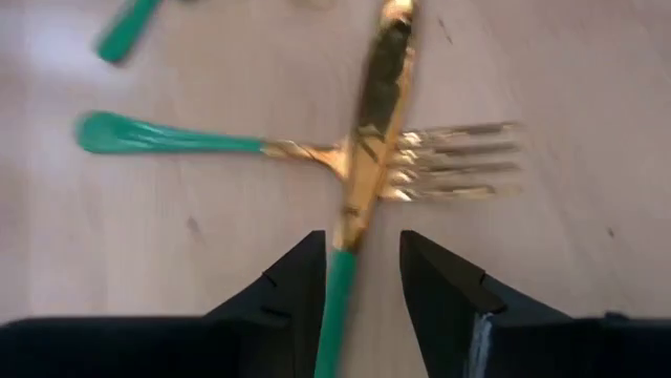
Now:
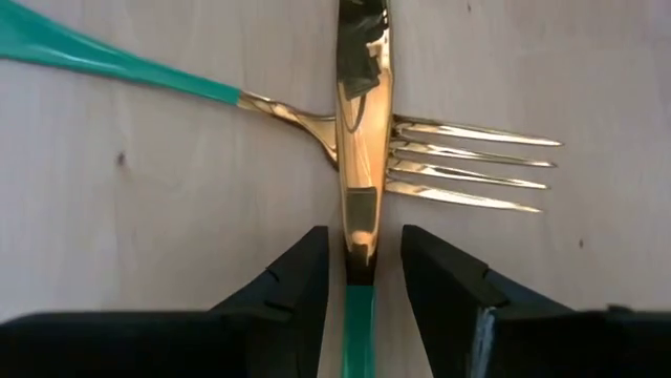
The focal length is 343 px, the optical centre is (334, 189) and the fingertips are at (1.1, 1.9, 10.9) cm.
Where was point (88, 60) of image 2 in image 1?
[158, 144]
